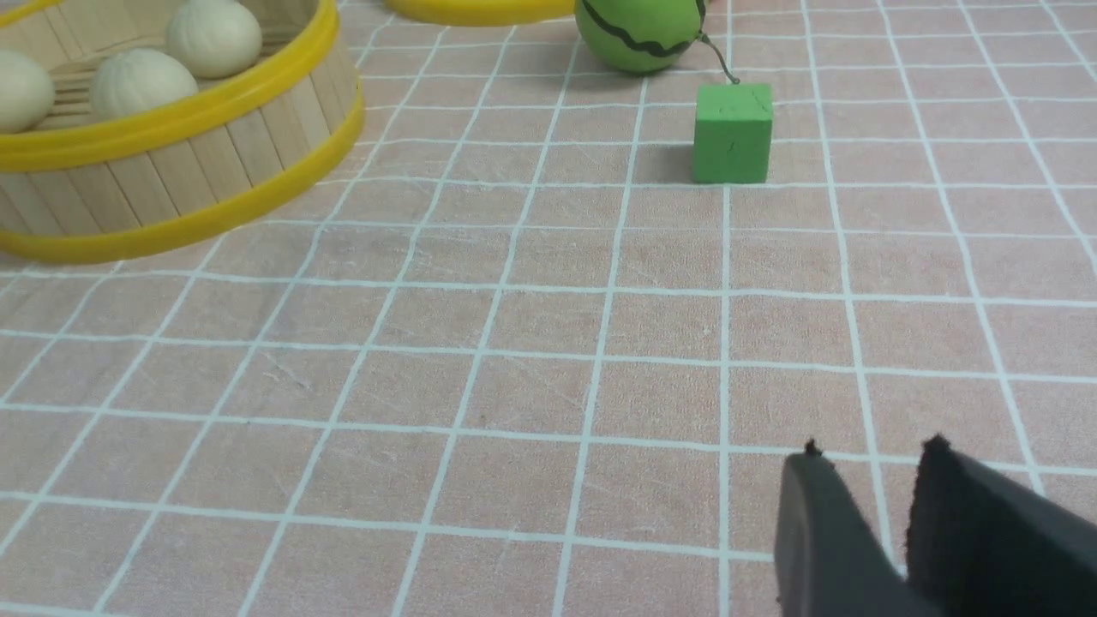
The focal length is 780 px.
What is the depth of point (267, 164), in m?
0.397
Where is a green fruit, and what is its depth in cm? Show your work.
Position in the image: (643, 30)
Edge pixels: (581, 37), (701, 37)
Apparent size = 701 - 581 = 120 px
Actual size ≈ 7.0 cm
Depth = focal length × actual size / apparent size = 780 × 7.0 / 120 = 45.5 cm
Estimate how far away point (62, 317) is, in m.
0.359
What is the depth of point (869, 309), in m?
0.311
